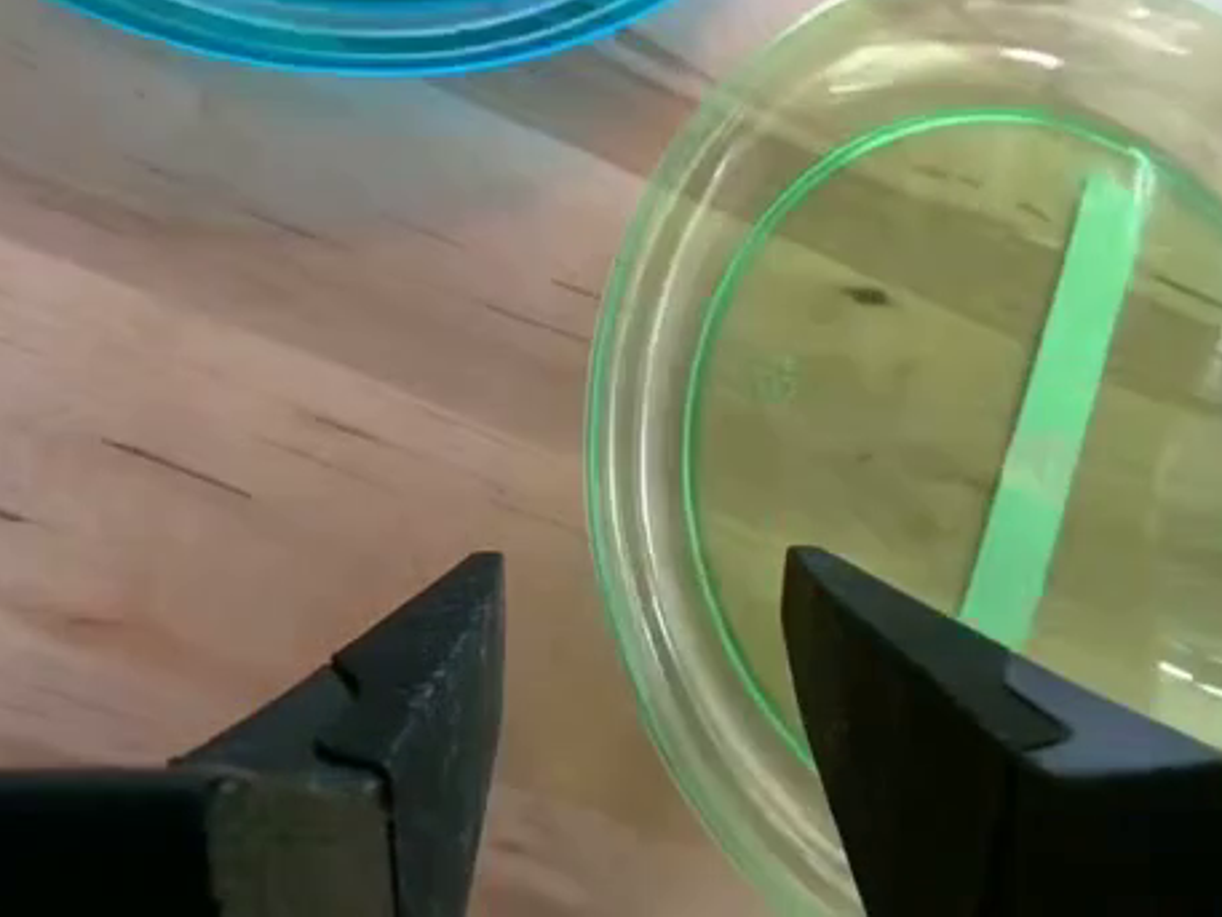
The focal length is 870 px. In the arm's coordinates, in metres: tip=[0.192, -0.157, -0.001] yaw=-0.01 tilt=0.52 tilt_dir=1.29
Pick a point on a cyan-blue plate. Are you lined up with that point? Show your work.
Cyan-blue plate: pixel (364, 9)
Spot straight below the gripper: (626, 581)
Gap right in the picture: about -0.039 m
Gap up in the picture: about 0.081 m
Picture right, in the arm's axes = (cos(yaw), sin(yaw)) = (cos(-0.01), sin(-0.01)) = (1.000, -0.010)
Picture up, in the arm's axes = (-sin(yaw), cos(yaw)) = (0.010, 1.000)
Move = gap right * picture right + gap up * picture up = -0.039 * (1.000, -0.010) + 0.081 * (0.010, 1.000) = (-0.038, 0.081) m
Target = tip + move = (0.192, -0.157) + (-0.038, 0.081) = (0.154, -0.076) m
Length of the move = sqrt((-0.038)^2 + 0.081^2) = 0.089 m
Lined up (within 0.02 m)? 0.089 >= 0.02, so no
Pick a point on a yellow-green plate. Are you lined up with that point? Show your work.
Yellow-green plate: pixel (980, 463)
Spot straight below the gripper: (626, 581)
Gap right in the picture: about 0.058 m
Gap up in the picture: about 0.018 m
Picture right, in the arm's axes = (cos(yaw), sin(yaw)) = (cos(-0.01), sin(-0.01)) = (1.000, -0.010)
Picture up, in the arm's axes = (-sin(yaw), cos(yaw)) = (0.010, 1.000)
Move = gap right * picture right + gap up * picture up = 0.058 * (1.000, -0.010) + 0.018 * (0.010, 1.000) = (0.058, 0.017) m
Target = tip + move = (0.192, -0.157) + (0.058, 0.017) = (0.250, -0.140) m
Length of the move = sqrt(0.058^2 + 0.017^2) = 0.060 m
Lined up (within 0.02 m)? 0.060 >= 0.02, so no
